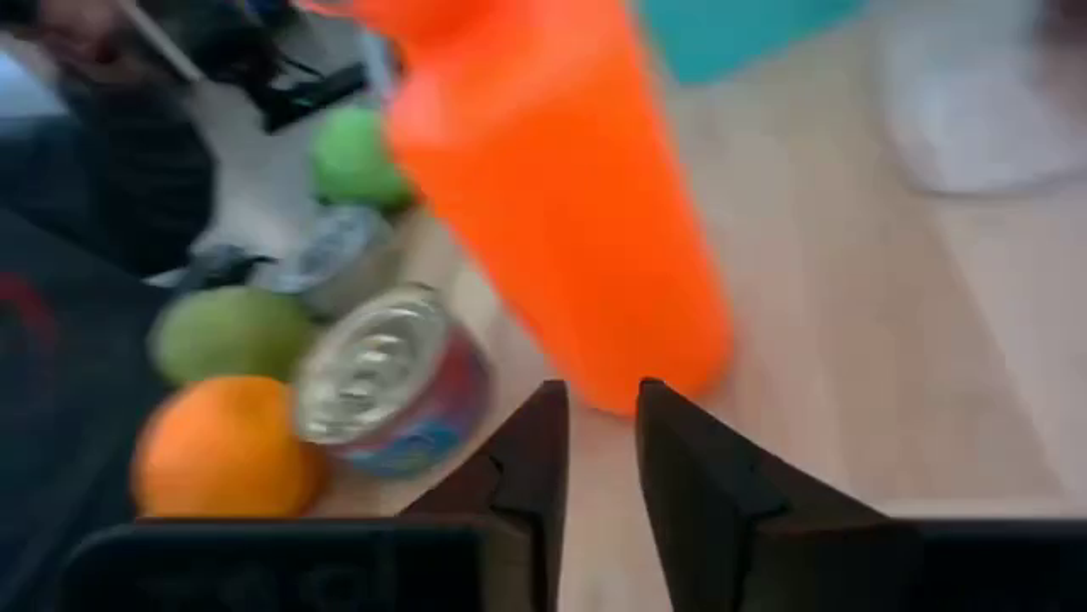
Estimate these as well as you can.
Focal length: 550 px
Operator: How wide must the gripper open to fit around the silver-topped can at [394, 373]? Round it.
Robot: about 8cm
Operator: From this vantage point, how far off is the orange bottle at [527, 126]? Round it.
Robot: about 13cm
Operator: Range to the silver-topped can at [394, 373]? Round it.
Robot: about 24cm
